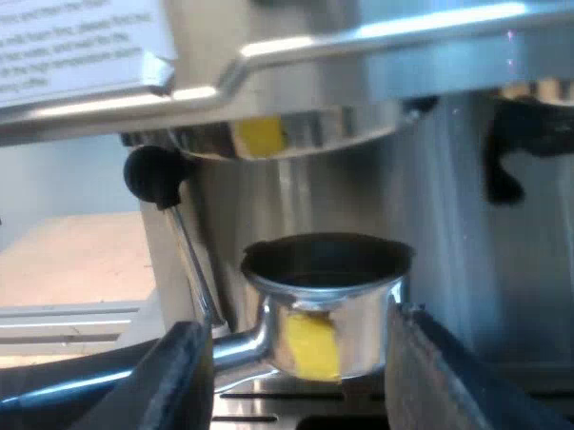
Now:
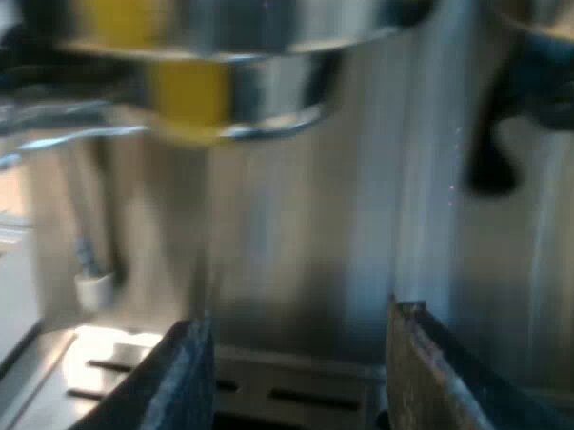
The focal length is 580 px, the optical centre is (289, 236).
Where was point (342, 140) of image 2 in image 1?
[389, 192]
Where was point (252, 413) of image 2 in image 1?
[354, 417]
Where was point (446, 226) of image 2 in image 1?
[481, 244]
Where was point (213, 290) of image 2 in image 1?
hidden
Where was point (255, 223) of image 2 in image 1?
hidden
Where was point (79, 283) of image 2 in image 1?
hidden
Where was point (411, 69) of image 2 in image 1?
[432, 133]
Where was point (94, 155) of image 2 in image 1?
[202, 235]
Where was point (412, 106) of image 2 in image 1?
[437, 158]
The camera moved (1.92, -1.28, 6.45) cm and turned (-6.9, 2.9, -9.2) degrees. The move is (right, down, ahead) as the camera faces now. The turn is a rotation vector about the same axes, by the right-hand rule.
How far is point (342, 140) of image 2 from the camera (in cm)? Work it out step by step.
In image 1: (389, 192)
Lens distortion: small
Without the rotation = (389, 192) rotated by (6.9, -2.9, 9.2) degrees = (372, 136)
Disparity in x = 372 − 342 = 30 px
Pixels from centre = 372 − 289 = 83 px
Depth = (focal length × move right − pixels from centre × move ahead) / disparity = (580 × 1.92 − 83 × 6.45) / 30 = (1113.6 − 535.35) / 30 = 578.25 / 30 = 19.3 cm
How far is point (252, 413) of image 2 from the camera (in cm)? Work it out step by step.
In image 1: (354, 417)
Lens distortion: small
Without the rotation = (354, 417) rotated by (6.9, -2.9, 9.2) degrees = (300, 348)
Disparity in y = 348 − 413 = -65 px
Pixels from centre = 348 − 236 = 112 px
Depth = (focal length × move down − pixels from centre × move ahead) / disparity = (580 × (-1.28) − 112 × 6.45) / (-65) = (-742.4 − 722.4) / (-65) = -1464.8 / (-65) = 22.5 cm
